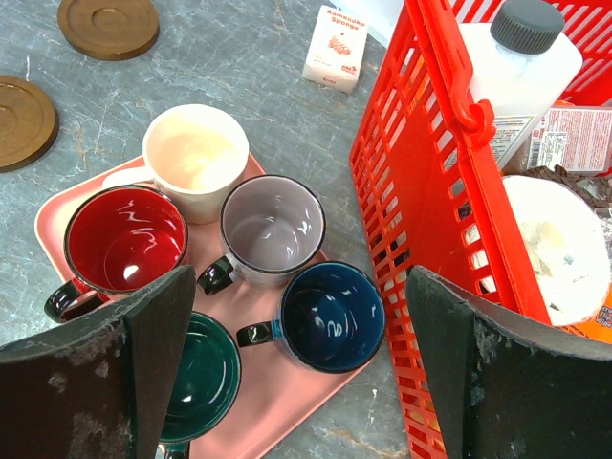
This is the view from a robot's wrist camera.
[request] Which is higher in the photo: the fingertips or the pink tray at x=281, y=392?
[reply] the fingertips
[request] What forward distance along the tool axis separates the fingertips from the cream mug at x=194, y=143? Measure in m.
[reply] 0.209 metres
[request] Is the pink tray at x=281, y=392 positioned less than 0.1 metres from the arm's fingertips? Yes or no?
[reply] no
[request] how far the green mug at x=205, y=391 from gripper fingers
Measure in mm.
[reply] 234 millimetres
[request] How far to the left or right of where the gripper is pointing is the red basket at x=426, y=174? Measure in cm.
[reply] 9.1 centimetres right
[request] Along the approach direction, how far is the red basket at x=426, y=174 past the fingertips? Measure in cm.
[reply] 11.9 centimetres
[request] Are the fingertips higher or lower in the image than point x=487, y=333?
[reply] higher
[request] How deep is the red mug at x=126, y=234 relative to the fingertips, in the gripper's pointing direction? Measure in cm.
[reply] 14.0 centimetres
